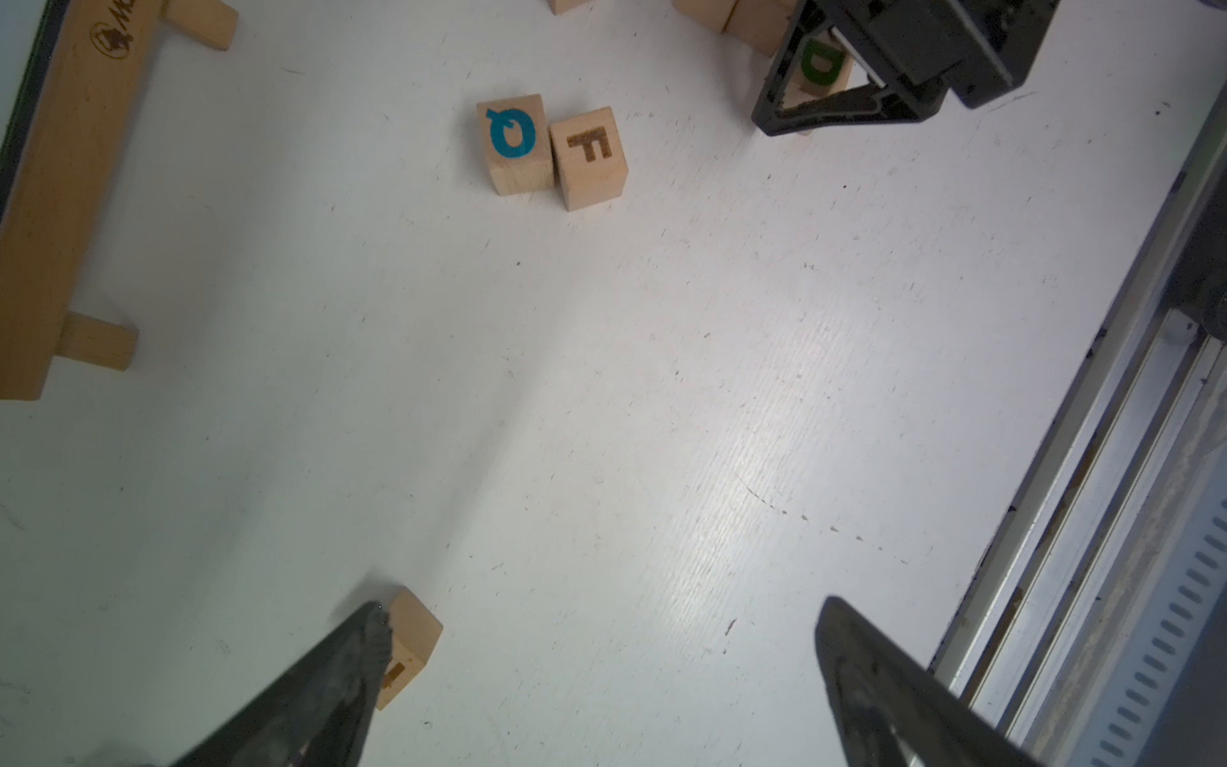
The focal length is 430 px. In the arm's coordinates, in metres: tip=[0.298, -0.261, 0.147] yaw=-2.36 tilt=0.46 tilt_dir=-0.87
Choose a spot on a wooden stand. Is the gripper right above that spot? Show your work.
Wooden stand: pixel (96, 70)
Spot straight below the gripper: (596, 474)
Gap right in the picture ≈ -0.186 m
Gap up in the picture ≈ 0.159 m
Picture right, in the arm's axes = (cos(yaw), sin(yaw)) = (cos(-2.36), sin(-2.36)) = (-0.710, -0.704)
Picture up, in the arm's axes = (-sin(yaw), cos(yaw)) = (0.704, -0.710)
Move = gap right · picture right + gap up · picture up = -0.186 · (-0.710, -0.704) + 0.159 · (0.704, -0.710) = (0.244, 0.018) m
New position = tip + move = (0.298, -0.261) + (0.244, 0.018) = (0.542, -0.243) m
Distance to move = √(0.244² + 0.018²) = 0.245 m
Lined up (within 0.02 m)? 0.245 ≥ 0.02, so no
